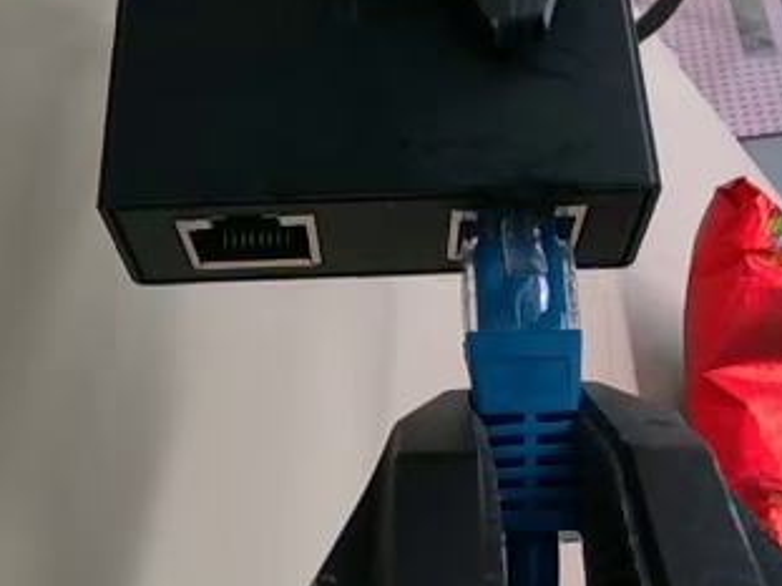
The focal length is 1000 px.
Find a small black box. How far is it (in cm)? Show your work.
Location: (313, 104)
Opposite edges: (114, 79), (636, 59)
Span in the image = √((636 - 114)² + (79 - 59)²) = 522 px
Actual span ≈ 5.8 cm
Distance = focal length × actual span / span in the image = 1000 × 5.8 / 522 = 11.1 cm
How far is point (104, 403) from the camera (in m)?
0.206
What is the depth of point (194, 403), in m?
0.226
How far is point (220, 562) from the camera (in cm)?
21.5
